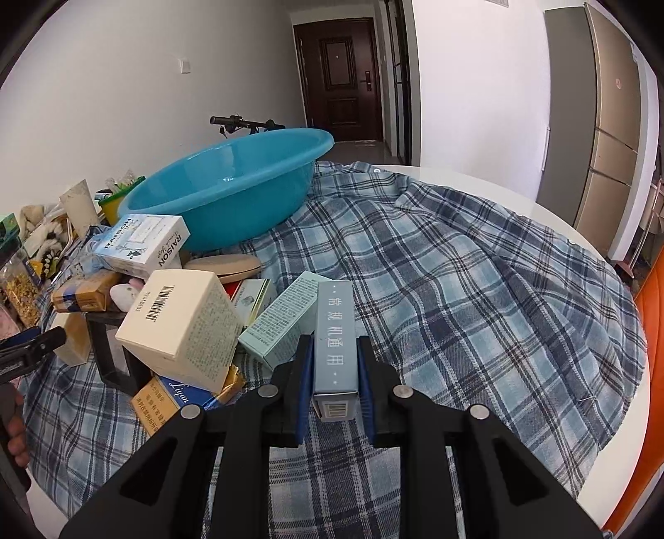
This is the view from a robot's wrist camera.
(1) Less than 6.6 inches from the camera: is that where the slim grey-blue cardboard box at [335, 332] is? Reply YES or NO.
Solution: YES
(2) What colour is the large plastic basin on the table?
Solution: Turquoise blue
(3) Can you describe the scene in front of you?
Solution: A round white table is partly covered by a crumpled plaid cloth, with a basin, several small boxes and other clutter gathered mostly on the left side. Behind it are white walls, a dark door and a tall fridge-like appliance, with something orange at the right edge.
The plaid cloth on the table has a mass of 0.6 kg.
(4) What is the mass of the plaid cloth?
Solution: The plaid cloth has a mass of 0.6 kg.
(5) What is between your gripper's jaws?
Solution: A slim grey-blue box
